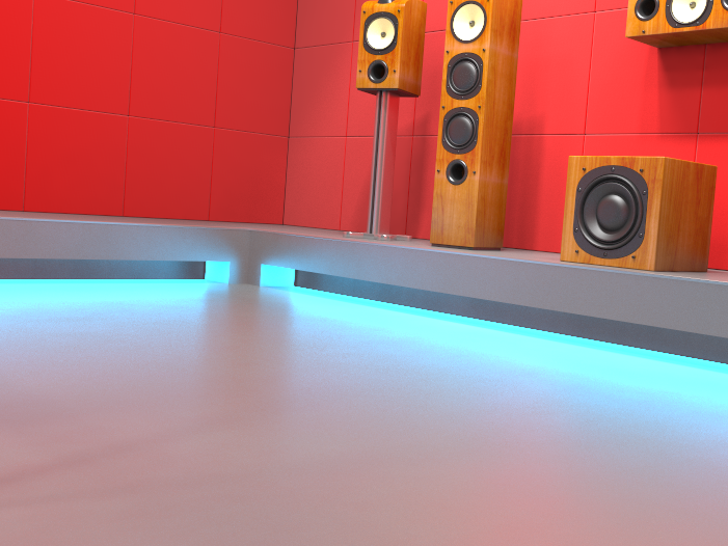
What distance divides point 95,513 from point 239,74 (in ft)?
13.6

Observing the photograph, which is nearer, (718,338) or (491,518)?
(491,518)

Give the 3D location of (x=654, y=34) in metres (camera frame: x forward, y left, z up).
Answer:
(3.30, -1.05, 0.86)

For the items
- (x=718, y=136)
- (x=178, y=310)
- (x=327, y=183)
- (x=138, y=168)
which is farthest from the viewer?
(x=327, y=183)

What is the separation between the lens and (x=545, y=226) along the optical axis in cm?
393

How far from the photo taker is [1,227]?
3422 mm

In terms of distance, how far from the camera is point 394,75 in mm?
3870

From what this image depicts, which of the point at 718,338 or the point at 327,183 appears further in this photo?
the point at 327,183

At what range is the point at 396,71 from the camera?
12.7 ft

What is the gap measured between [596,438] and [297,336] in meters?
1.18

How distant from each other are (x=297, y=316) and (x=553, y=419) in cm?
148

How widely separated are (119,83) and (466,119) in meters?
1.91

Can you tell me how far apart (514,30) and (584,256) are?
1.07 meters

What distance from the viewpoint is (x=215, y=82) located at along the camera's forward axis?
4.89 meters

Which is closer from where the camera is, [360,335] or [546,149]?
[360,335]

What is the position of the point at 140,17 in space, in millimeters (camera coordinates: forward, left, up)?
(4571, 1105, 1268)

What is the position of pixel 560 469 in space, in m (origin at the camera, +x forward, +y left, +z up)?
(1.43, -0.31, -0.31)

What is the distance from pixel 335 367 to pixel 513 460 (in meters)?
0.79

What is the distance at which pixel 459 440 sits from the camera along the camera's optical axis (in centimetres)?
157

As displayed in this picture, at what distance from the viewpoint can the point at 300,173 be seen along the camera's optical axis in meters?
5.17

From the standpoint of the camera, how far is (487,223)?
3.60 meters

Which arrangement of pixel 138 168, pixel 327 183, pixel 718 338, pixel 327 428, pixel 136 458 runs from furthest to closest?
pixel 327 183 → pixel 138 168 → pixel 718 338 → pixel 327 428 → pixel 136 458

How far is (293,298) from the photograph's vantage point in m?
3.70
